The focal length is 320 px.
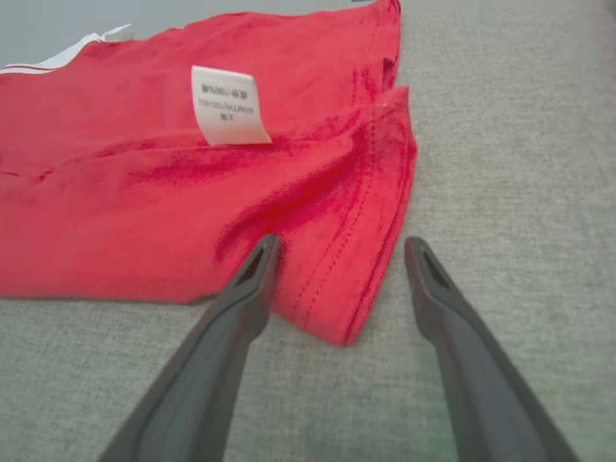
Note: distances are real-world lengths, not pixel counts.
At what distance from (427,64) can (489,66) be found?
0.033 metres

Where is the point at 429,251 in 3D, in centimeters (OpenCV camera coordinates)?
(3.7, 0.6, 9.3)

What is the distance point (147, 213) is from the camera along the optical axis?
14.4cm

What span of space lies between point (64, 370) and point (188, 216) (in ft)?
0.234

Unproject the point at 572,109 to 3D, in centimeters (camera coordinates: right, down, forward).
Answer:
(11.8, -5.5, 12.4)

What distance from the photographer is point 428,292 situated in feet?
0.257

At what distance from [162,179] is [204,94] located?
5.5 centimetres

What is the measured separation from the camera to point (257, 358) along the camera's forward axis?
105mm

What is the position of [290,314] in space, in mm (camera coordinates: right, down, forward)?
(-6, 28, 108)

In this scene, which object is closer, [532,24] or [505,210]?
[505,210]

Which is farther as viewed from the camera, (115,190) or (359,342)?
(115,190)

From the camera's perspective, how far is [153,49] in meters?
0.251

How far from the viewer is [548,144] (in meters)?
0.117

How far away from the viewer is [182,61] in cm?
23.0

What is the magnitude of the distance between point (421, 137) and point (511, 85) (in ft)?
0.188

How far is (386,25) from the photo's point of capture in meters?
0.194

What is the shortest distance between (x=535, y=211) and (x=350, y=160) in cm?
7.1

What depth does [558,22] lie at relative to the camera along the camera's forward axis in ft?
0.549

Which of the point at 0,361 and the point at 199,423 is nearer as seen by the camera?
the point at 199,423

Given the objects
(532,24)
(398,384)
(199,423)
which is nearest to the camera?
(199,423)

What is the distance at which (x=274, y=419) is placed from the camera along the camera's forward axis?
9.4 centimetres

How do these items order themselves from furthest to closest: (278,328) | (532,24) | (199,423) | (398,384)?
(532,24)
(278,328)
(398,384)
(199,423)

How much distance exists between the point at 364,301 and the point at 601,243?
0.082 metres
